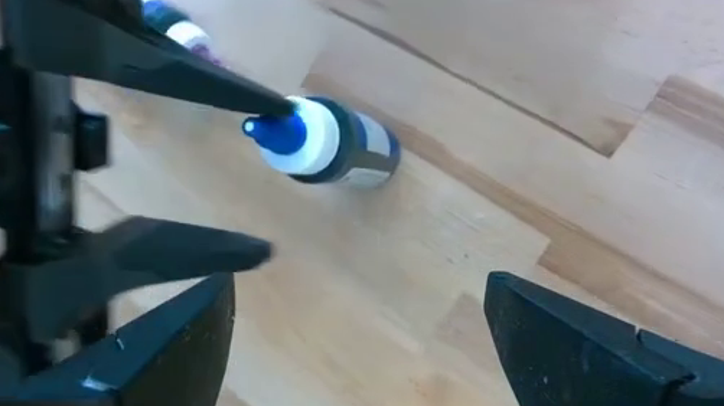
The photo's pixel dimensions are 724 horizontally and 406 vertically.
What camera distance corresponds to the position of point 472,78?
0.24 meters

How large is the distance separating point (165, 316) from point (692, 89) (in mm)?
233

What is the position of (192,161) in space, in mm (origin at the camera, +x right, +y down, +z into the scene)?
(-108, -26, 292)

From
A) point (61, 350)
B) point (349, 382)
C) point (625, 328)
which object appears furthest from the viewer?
point (349, 382)

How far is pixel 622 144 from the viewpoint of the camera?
0.22m

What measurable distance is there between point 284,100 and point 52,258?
0.09 metres

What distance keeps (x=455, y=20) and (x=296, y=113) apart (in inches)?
5.13

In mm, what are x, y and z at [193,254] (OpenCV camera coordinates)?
(-55, 17, 149)

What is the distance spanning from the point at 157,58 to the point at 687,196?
22.0cm

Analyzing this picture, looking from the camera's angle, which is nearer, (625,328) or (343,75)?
(625,328)

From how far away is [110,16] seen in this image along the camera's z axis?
0.13 meters

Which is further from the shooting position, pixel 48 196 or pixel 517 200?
pixel 517 200

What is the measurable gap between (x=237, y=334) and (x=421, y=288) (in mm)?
118

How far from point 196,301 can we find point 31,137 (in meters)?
0.10

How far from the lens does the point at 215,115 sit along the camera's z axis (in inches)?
11.30

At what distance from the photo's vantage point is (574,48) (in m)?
0.23

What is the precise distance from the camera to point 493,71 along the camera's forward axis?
23.9 cm

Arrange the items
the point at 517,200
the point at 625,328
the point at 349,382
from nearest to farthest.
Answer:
the point at 625,328, the point at 517,200, the point at 349,382

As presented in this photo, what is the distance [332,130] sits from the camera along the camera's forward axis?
0.539 ft

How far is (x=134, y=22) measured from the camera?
157mm

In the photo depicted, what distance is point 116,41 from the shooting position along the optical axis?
0.424 feet

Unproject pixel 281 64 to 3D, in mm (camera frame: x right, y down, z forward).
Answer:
(-47, -81, 273)

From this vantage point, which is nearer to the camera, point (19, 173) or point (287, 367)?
point (19, 173)
